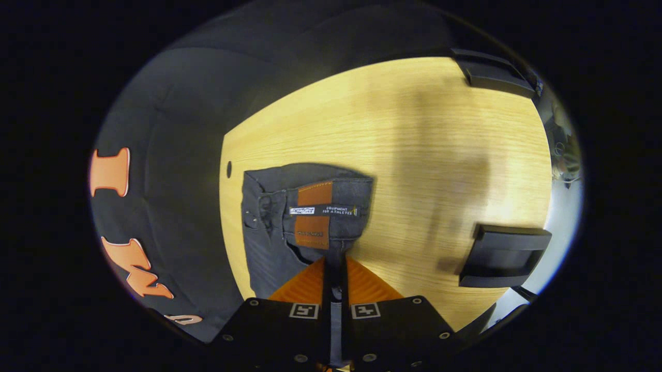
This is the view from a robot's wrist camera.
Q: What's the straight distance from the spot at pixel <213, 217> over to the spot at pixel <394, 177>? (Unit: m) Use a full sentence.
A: Going straight from the spot at pixel <213, 217> to the spot at pixel <394, 177> covers 0.610 metres.
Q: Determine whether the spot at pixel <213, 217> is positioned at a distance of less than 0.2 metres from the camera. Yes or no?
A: no
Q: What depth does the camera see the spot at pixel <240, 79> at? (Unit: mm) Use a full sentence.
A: The spot at pixel <240, 79> sits 405 millimetres from the camera.
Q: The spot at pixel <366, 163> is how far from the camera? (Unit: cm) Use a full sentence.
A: From the viewpoint of this photo, the spot at pixel <366, 163> is 14.6 centimetres away.
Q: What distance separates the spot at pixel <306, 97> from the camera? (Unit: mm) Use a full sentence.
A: The camera is separated from the spot at pixel <306, 97> by 202 millimetres.
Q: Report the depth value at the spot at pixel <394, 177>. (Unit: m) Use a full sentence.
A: The distance between the lens and the spot at pixel <394, 177> is 0.128 metres.
